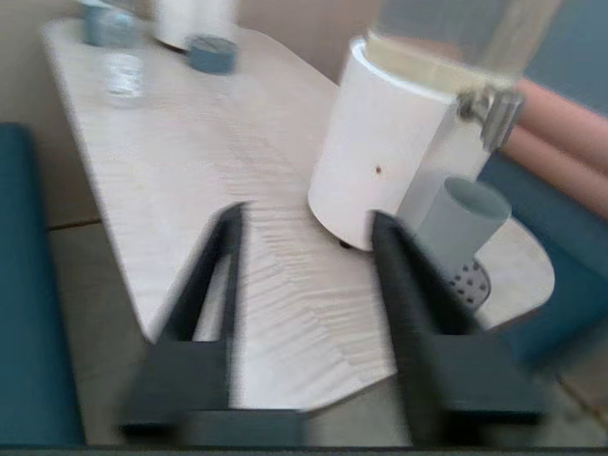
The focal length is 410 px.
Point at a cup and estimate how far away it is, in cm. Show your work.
Location: (463, 220)
Edges: (433, 200), (483, 244)
Apparent span = √((483 − 433)² + (244 − 200)²) = 67 px
Physical span ≈ 7.1 cm
Distance = focal length × physical span ÷ apparent span = 410 × 7.1 ÷ 67 = 43.4 cm
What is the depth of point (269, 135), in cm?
82.1
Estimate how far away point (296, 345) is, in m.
0.451
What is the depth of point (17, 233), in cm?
88.4
